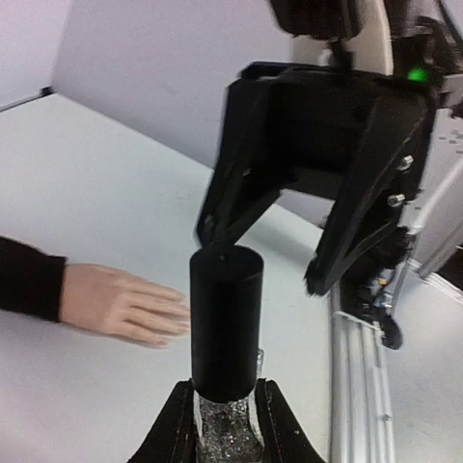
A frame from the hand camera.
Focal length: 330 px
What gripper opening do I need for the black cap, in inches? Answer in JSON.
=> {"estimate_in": 0.6}
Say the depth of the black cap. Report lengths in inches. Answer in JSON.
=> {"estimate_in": 2.6}
